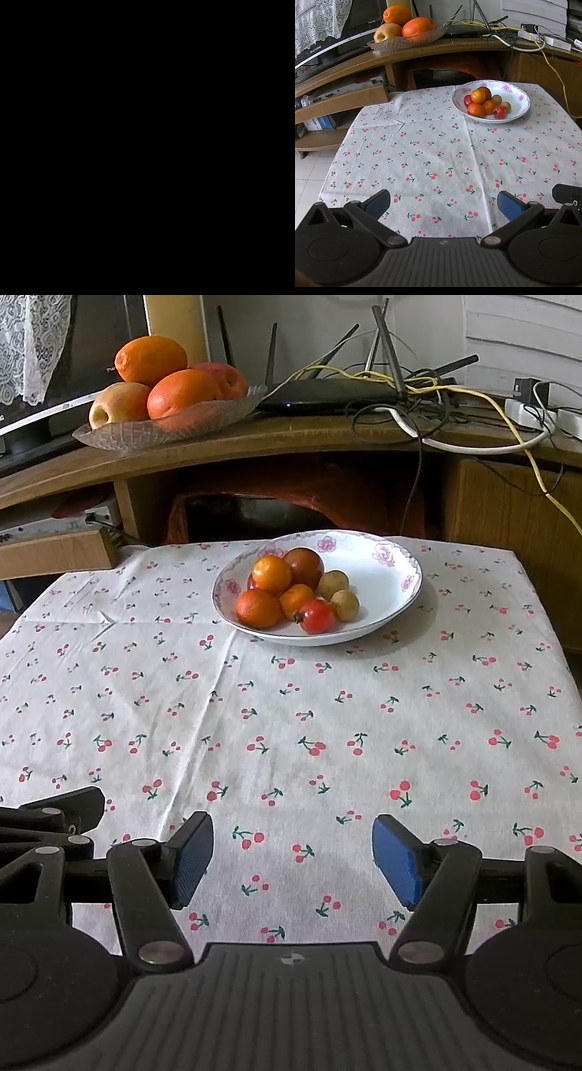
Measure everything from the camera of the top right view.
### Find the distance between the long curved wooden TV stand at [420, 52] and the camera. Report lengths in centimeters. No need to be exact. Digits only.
40

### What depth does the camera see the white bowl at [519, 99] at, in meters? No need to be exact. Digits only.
0.36

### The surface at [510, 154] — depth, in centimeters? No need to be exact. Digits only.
28

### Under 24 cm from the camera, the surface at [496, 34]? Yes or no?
no

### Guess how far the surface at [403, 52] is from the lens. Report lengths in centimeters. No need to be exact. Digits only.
39

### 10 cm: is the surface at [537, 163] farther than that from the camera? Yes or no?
yes

